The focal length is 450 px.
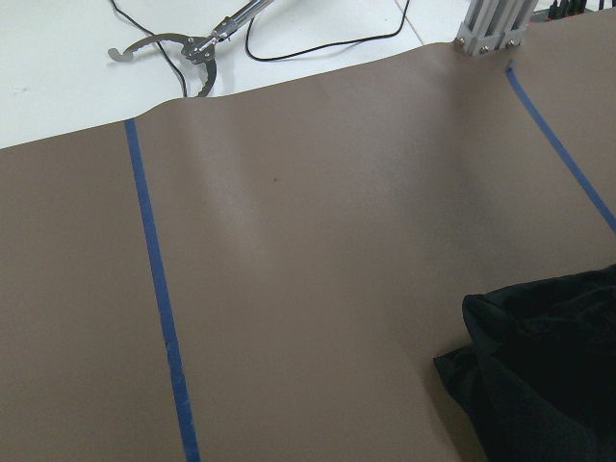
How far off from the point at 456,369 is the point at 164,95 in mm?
496

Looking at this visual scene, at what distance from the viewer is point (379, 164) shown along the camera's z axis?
0.429m

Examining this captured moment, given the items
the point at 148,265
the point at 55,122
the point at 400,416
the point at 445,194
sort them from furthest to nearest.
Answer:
the point at 55,122 > the point at 445,194 > the point at 148,265 > the point at 400,416

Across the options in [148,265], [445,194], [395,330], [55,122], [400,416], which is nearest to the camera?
[400,416]

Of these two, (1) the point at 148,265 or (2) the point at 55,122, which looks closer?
(1) the point at 148,265

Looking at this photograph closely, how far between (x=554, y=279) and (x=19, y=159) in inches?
19.51

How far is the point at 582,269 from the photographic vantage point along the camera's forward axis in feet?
1.254

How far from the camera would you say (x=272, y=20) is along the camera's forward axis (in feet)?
2.202

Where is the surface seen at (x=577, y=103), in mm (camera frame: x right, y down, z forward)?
(280, -136, 465)

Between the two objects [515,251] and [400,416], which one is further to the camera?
[515,251]

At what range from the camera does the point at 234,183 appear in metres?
0.418

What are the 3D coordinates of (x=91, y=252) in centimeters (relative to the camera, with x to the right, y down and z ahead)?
(-18.7, 1.6, 38.6)

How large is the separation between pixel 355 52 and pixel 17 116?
466mm

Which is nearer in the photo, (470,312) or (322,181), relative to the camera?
(470,312)

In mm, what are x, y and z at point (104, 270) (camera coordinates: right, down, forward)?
(-173, 32, 378)

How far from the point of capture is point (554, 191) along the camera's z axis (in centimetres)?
41.6

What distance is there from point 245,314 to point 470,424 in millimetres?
188

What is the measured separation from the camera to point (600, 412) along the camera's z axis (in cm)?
31.3

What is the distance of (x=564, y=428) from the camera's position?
307mm

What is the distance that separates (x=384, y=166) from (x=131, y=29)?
1.549 ft

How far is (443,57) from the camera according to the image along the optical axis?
49.0 centimetres

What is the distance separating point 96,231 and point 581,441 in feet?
1.348

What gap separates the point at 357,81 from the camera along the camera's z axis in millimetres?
476
